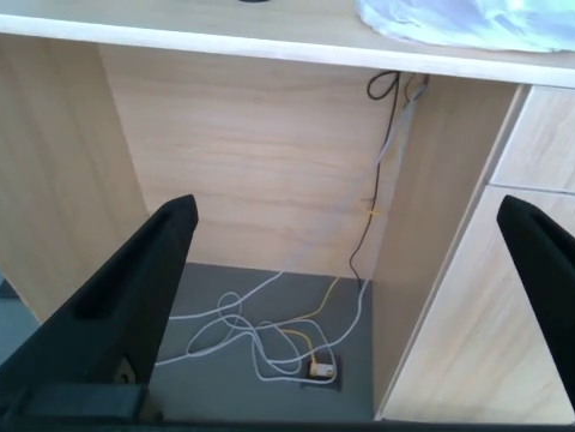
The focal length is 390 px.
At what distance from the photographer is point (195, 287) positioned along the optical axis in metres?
1.374

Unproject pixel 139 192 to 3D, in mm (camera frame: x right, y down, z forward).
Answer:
(-427, -67, 1204)

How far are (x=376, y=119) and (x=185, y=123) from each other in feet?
1.604

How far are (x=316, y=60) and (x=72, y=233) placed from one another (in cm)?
77.6

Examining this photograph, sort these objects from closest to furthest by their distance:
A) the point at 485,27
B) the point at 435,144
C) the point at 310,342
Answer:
the point at 485,27 < the point at 435,144 < the point at 310,342

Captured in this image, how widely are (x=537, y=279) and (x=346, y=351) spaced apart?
3.803 feet

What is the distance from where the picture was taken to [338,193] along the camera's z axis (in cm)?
114.6

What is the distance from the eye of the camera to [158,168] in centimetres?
115.6

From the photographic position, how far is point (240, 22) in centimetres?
43.6

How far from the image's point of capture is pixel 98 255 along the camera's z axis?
3.480 ft

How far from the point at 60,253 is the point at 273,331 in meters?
0.629

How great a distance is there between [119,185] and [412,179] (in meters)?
0.757

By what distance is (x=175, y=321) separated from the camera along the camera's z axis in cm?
129.8

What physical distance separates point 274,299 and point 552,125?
1039mm

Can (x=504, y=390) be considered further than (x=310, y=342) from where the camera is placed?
No

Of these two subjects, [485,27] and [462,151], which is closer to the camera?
[485,27]

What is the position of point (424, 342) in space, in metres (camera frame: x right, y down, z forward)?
(0.264, 0.242, 0.735)

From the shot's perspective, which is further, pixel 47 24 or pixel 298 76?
pixel 298 76

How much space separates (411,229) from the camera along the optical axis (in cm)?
84.9

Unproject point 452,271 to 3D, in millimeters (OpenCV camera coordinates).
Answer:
(259, 88, 600)

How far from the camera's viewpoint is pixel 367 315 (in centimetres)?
126.2

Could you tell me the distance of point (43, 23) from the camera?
1.390 feet

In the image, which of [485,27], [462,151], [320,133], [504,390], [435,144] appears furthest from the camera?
[320,133]
